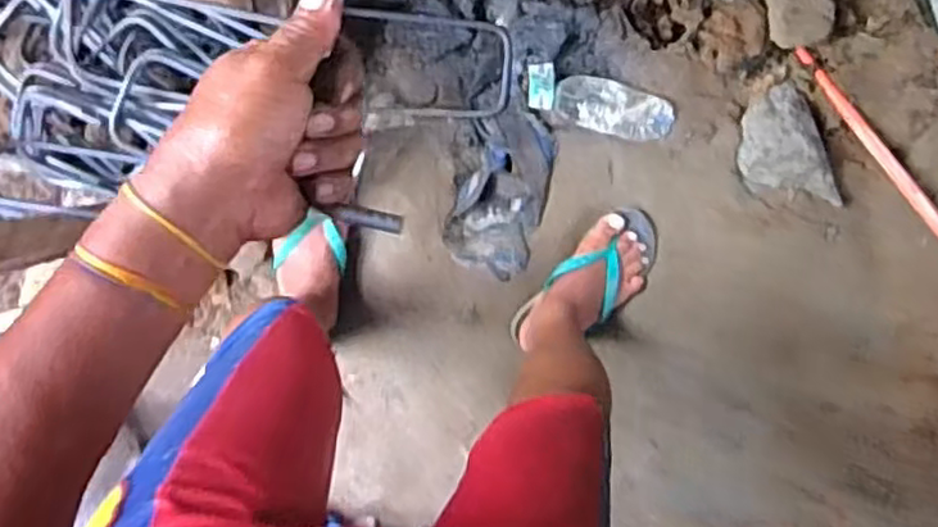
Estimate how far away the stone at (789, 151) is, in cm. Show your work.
Endpoints: (789, 80), (831, 206)
True size ≈ 18.7 cm
Size in pixels = sqrt((831 - 789)^2 + (206 - 80)^2) = 133 px
Focal length ≈ 840 px
Distance = focal length * true size / size in pixels = 840 * 18.7 / 133 = 118.1 cm
